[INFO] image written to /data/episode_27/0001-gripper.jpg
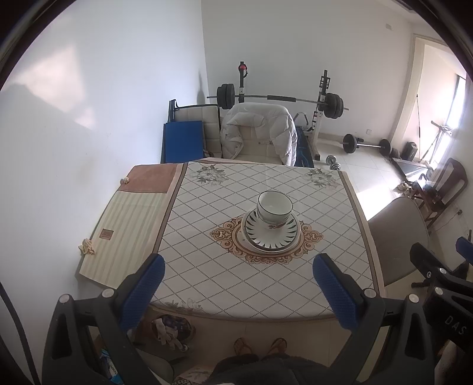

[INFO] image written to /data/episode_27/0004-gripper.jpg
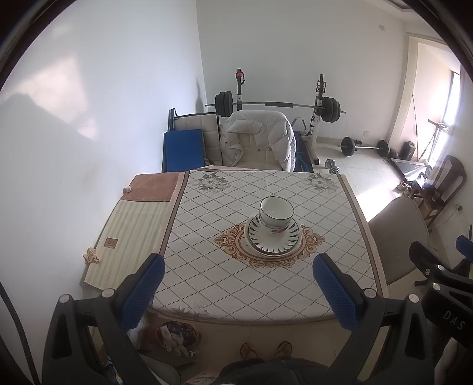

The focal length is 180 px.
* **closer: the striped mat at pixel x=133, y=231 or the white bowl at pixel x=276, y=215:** the white bowl
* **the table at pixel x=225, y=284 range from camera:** 21 inches
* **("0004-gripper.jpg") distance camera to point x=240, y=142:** 54 inches
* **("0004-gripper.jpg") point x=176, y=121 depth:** 52 inches
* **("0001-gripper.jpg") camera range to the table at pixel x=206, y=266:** 22 inches
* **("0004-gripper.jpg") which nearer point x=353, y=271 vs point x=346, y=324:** point x=346, y=324
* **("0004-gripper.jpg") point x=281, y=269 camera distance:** 22 inches
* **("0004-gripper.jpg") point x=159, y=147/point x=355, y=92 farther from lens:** point x=355, y=92
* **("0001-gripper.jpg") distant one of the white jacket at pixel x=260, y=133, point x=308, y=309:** the white jacket at pixel x=260, y=133
